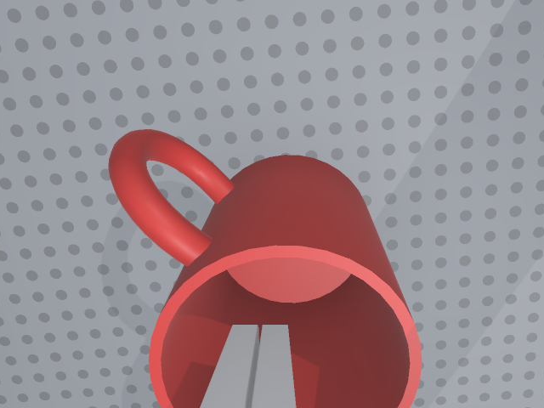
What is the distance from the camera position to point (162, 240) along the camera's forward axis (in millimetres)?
128

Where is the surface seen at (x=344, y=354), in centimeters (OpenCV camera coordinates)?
(2.5, 5.2, 17.1)

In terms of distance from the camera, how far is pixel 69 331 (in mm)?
233

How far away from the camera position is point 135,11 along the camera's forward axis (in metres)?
0.188

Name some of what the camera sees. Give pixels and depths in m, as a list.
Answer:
- mug (299,293): 0.218 m

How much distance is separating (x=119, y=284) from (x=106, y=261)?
0.039 ft

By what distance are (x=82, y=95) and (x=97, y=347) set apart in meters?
0.114

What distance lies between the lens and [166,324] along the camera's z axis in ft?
0.404

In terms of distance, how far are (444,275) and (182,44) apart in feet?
0.475

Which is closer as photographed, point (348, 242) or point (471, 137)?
point (348, 242)

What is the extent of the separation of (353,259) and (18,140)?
15.5 centimetres

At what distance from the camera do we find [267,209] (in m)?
0.141

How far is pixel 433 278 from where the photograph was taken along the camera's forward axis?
0.712 feet

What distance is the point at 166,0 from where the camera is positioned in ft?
0.612

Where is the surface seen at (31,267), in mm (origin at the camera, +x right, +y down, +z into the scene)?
(-104, 27, 224)

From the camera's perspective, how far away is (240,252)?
116mm

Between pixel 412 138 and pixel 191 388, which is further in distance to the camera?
pixel 412 138
